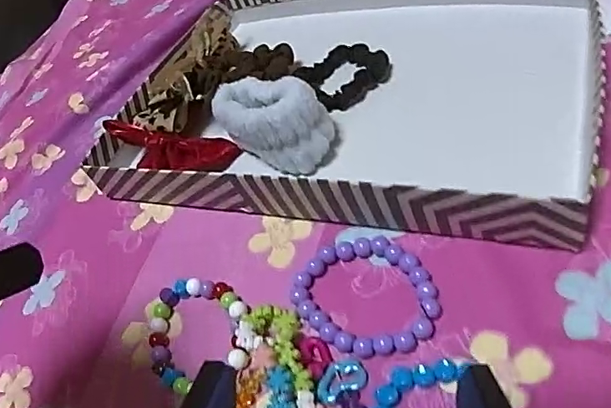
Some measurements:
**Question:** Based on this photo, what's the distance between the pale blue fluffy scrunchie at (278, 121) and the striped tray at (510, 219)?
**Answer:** Around 13.4 cm.

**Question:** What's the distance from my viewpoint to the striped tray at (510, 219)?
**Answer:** It's 21.5 cm away.

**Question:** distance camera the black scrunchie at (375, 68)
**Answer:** 33.2 cm or so.

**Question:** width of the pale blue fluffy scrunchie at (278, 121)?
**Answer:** About 5.1 cm.

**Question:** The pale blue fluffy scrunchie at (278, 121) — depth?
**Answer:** It's about 27.1 cm away.

